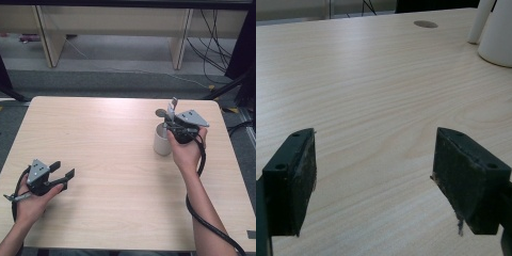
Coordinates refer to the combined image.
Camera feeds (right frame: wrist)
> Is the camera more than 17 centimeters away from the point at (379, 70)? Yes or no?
Yes
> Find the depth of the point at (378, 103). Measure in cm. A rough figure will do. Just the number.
24
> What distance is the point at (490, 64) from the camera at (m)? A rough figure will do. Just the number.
0.35
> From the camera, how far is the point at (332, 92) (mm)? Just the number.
246
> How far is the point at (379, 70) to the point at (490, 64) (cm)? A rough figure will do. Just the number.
17
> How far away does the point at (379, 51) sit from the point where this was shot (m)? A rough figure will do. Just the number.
0.35
